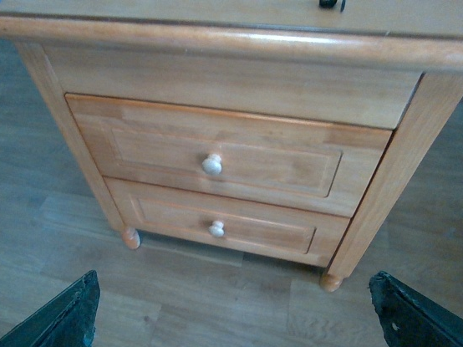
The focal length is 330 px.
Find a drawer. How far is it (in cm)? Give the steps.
Location: (275, 232)
Edge pixels: (117, 205), (338, 243)
Apparent size = sqrt((338 - 117)**2 + (243 - 205)**2) = 224 px
Actual size ~ 37.0 cm
Depth = focal length * actual size / apparent size = 330 * 37.0 / 224 = 54.5 cm
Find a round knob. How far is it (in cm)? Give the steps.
Location: (212, 167)
Edge pixels: (211, 154), (211, 175)
Apparent size = 175 - 154 = 21 px
Actual size ~ 2.6 cm
Depth = focal length * actual size / apparent size = 330 * 2.6 / 21 = 40.9 cm
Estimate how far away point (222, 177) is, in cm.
44.4
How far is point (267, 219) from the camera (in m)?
0.496
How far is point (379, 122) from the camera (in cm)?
31.9
